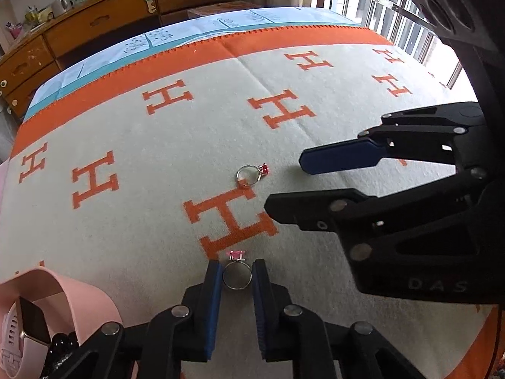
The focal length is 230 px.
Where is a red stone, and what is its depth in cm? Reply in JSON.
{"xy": [250, 176], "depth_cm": 15.9}
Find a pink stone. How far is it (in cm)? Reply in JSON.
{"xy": [237, 275], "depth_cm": 12.9}
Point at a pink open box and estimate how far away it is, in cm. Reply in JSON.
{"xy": [92, 302], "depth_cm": 9.7}
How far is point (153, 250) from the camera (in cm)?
13.7
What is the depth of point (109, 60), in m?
0.28
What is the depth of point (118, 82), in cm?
23.3
